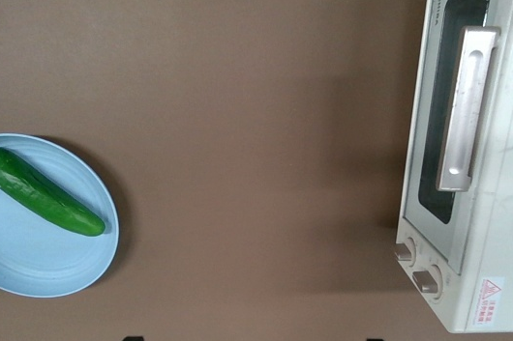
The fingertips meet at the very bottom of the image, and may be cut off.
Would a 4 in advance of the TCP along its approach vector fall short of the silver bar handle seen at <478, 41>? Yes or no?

Yes

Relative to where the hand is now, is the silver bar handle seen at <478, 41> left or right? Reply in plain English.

Relative to the gripper, the silver bar handle seen at <478, 41> is on the right.

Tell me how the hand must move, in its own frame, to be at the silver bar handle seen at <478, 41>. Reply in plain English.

The TCP reaches the silver bar handle seen at <478, 41> after a tool-frame translation of 6.3 in to the right, 6.6 in up and 6.2 in forward.

